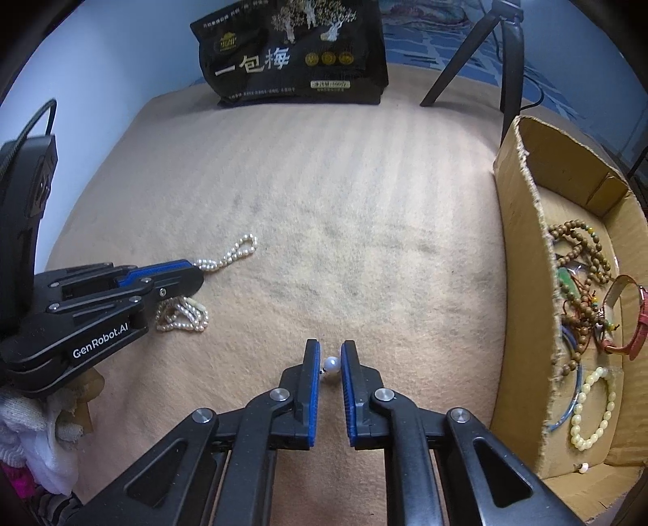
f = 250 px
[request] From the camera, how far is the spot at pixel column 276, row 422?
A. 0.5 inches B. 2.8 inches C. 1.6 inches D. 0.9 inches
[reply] B
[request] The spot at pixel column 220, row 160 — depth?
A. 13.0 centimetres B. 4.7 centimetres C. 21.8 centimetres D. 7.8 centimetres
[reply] C
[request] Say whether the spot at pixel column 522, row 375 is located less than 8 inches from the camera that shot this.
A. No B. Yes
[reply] B
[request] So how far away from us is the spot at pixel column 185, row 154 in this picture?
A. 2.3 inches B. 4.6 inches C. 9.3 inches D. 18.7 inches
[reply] C
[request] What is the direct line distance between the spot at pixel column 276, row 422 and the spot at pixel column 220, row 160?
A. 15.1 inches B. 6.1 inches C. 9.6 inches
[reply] C
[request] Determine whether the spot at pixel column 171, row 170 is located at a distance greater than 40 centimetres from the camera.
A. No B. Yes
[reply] A
